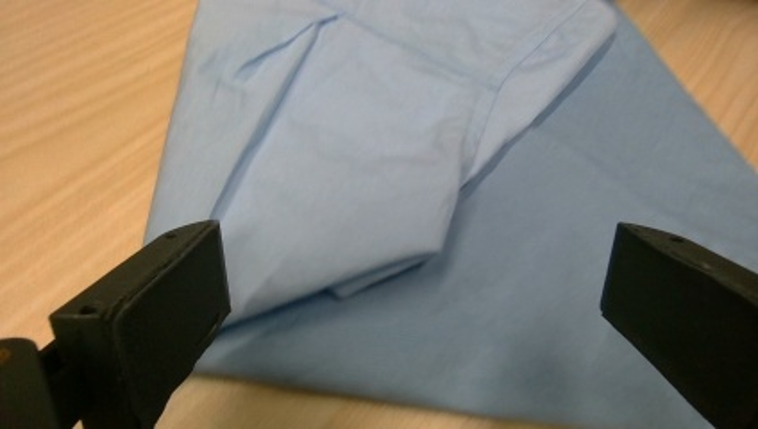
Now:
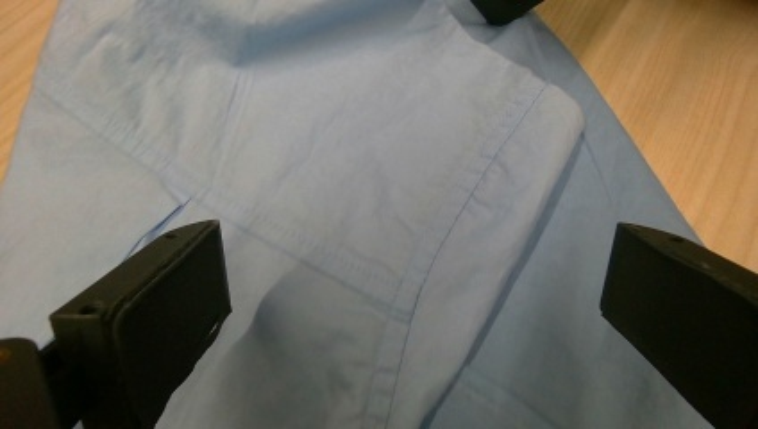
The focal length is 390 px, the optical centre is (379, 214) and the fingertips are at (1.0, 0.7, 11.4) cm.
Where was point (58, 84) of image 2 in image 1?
out of view
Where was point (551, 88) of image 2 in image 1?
[597, 0]
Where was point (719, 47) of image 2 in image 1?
[713, 11]
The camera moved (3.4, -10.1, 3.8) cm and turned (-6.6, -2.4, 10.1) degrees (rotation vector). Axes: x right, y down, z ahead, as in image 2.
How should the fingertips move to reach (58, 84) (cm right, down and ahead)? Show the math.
In image 1: out of view, so can't triangulate
Depth by eye ~ 16.2 cm
Right of the camera ~ -13.5 cm
Down from the camera ~ -5.5 cm
From the fingertips = (right, down, depth) - fingertips = (-13.5, -5.5, 16.2) - (1.0, 0.7, 11.4) = (-14.5, -6.2, 4.8) cm
If I closed now, would that point be between the fingertips? no
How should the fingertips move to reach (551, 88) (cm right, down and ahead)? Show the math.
In image 1: (597, 0)
Lens distortion: small
Without the rotation = (597, 0) rotated by (6.6, 2.4, -10.1) degrees = (588, -110)
Disparity in y = -110 - 88 = -198 px
Pixels from centre = -110 - 214 = -324 px
Depth = (focal length * move down - pixels from centre * move ahead) / disparity = (390 * (-10.1) - (-324) * 3.8) / (-198) = (-3939 - (-1231.2)) / (-198) = -2707.8 / (-198) = 13.7 cm
Right of the camera = (x - centre x) * depth / focal length = (551 - 379) * 13.7 / 390 = 6.0 cm
Down from the camera = (y - centre y) * depth / focal length = (88 - 214) * 13.7 / 390 = -4.4 cm
From the fingertips = (right, down, depth) - fingertips = (6.0, -4.4, 13.7) - (1.0, 0.7, 11.4) = (5.0, -5.1, 2.3) cm
If I closed now, would that point be between the fingertips? no
